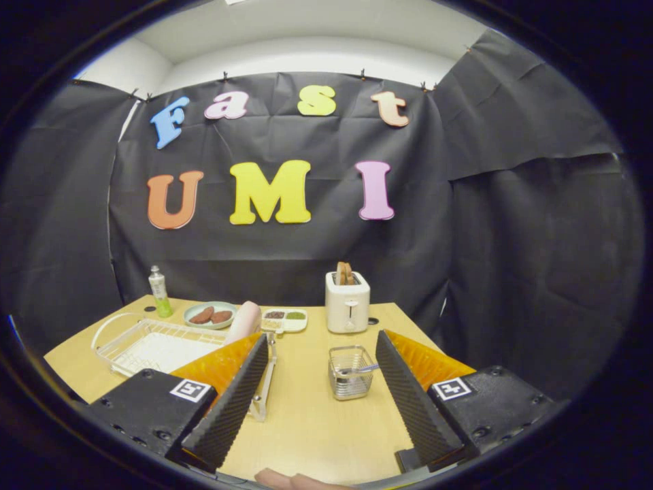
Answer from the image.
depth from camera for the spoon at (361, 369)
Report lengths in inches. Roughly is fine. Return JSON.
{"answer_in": 12}
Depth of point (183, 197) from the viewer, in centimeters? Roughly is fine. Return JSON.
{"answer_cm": 82}
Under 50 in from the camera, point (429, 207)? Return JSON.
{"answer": true}
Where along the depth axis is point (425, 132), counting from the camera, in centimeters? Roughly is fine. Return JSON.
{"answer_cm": 93}
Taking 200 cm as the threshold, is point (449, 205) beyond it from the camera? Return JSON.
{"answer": false}
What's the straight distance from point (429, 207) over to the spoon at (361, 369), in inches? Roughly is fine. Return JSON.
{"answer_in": 36}
